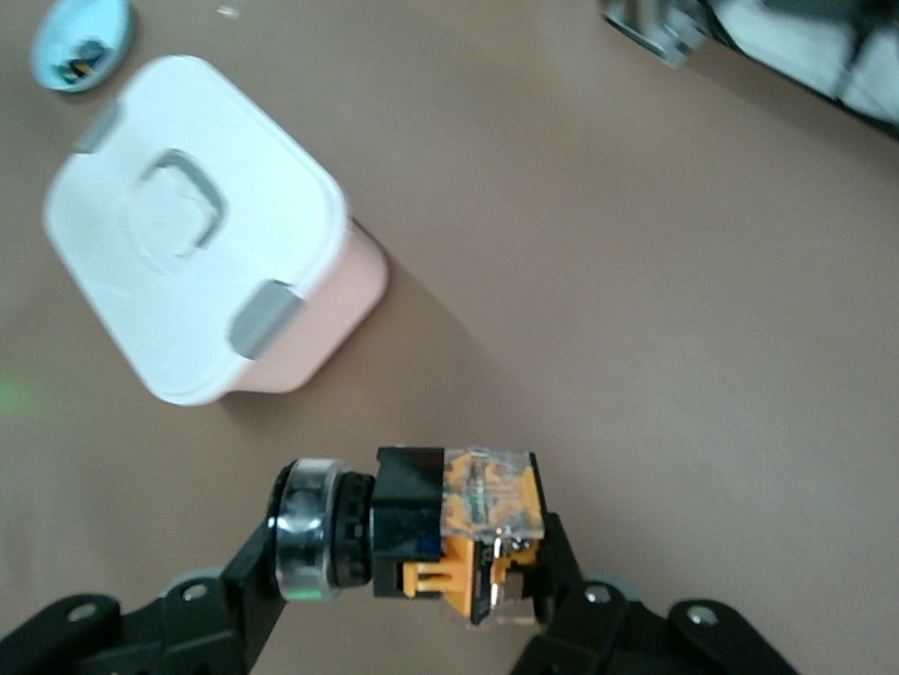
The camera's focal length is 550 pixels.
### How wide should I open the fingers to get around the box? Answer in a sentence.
Side to side, the width of the box is about 24.3 centimetres.

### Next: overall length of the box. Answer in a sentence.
Judging from the image, the box is about 34.1 centimetres long.

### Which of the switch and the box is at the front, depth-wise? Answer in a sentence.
In the comparison between the switch and the box, the closer to the camera is the switch.

